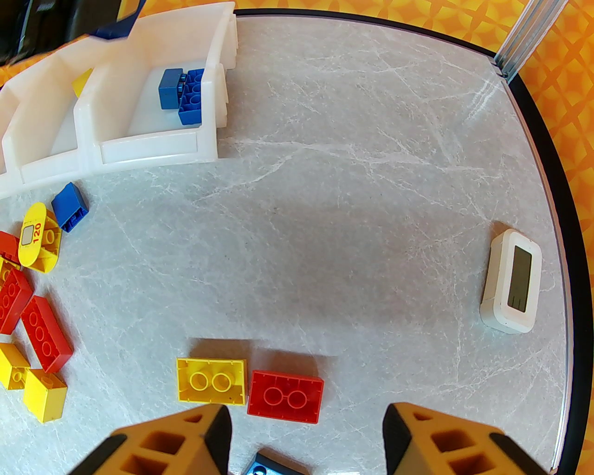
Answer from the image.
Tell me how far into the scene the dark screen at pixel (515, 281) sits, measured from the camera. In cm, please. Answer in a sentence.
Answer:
The image puts the dark screen at pixel (515, 281) at a depth of 21.7 cm.
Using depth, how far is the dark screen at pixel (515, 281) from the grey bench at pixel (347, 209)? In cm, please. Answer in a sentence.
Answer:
The dark screen at pixel (515, 281) and the grey bench at pixel (347, 209) are 16.1 cm apart.
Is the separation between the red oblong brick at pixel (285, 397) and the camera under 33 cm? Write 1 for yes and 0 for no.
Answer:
1
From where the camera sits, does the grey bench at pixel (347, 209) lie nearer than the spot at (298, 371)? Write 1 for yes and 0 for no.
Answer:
0
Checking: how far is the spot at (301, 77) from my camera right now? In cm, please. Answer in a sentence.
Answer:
The z-distance from the camera to the spot at (301, 77) is 29.3 cm.
